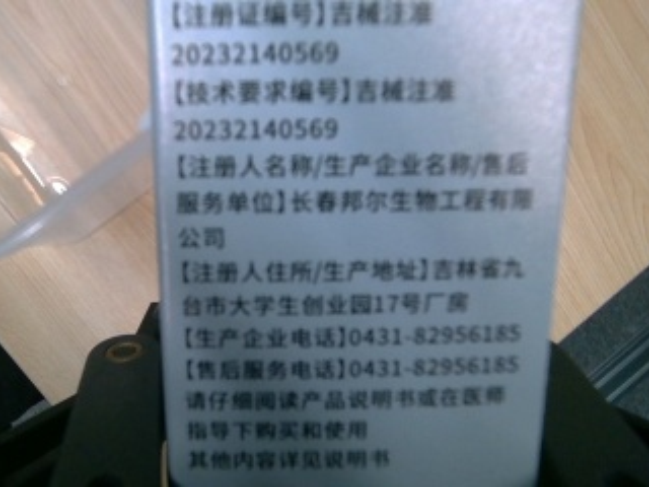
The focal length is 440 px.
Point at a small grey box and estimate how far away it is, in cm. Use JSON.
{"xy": [359, 234], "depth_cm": 5.5}
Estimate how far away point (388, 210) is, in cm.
5.4
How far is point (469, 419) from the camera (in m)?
0.059
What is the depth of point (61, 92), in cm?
23.8
